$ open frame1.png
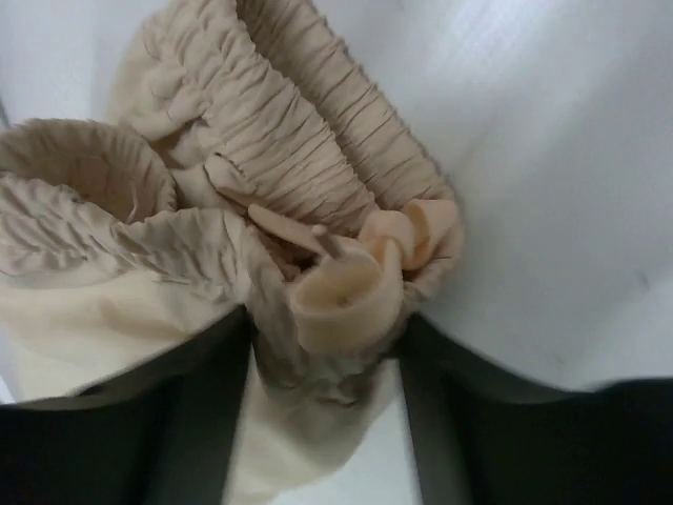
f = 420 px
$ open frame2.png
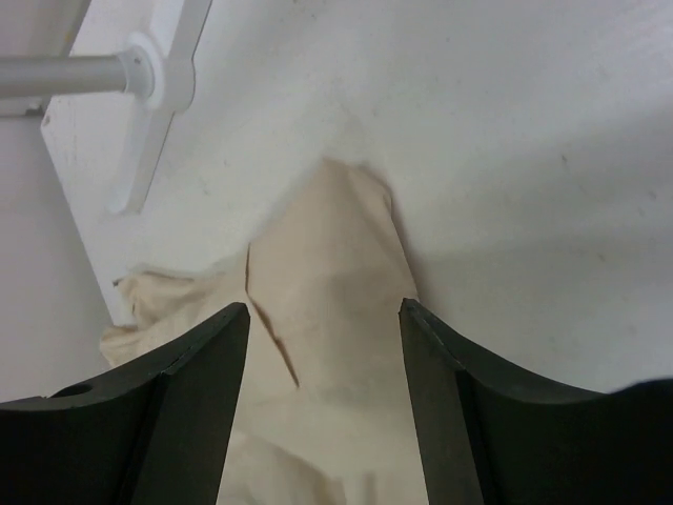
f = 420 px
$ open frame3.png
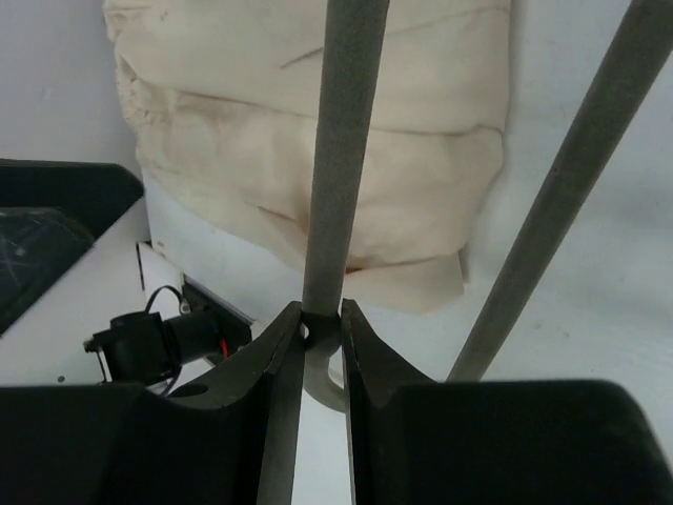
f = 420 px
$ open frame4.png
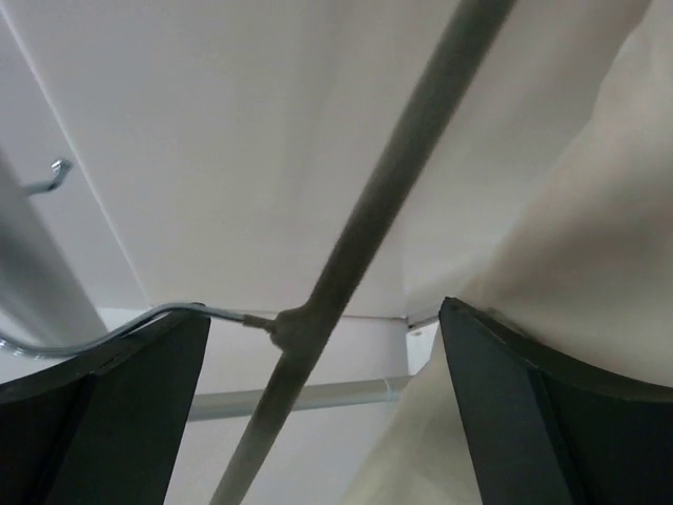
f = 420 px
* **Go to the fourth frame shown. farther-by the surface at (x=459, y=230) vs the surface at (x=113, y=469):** 0.382 metres
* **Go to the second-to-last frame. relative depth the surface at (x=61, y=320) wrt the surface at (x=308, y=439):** 0.280 metres
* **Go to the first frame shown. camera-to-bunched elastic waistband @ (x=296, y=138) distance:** 0.122 metres
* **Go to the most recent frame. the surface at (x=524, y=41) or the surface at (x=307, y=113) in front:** the surface at (x=524, y=41)
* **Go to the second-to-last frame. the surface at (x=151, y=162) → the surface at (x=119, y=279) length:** 0.369 metres
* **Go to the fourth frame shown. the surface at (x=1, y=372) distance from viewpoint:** 0.704 metres
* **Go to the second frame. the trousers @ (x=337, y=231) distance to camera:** 0.205 metres
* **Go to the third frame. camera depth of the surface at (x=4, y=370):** 0.664 metres
